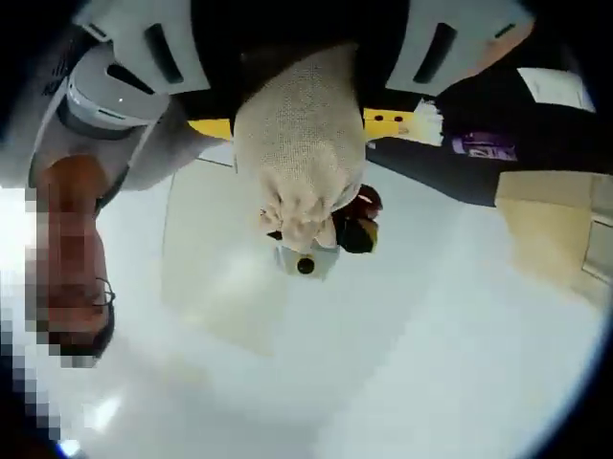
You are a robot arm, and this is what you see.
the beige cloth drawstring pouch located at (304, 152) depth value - 78 mm
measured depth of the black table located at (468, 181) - 357 mm
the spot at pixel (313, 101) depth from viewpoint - 73 mm
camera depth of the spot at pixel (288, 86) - 71 mm
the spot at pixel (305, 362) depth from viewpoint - 761 mm
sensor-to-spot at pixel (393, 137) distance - 335 mm
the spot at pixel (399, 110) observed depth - 71 mm
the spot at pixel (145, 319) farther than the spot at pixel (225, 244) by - 136 mm
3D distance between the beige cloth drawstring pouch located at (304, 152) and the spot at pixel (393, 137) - 342 mm
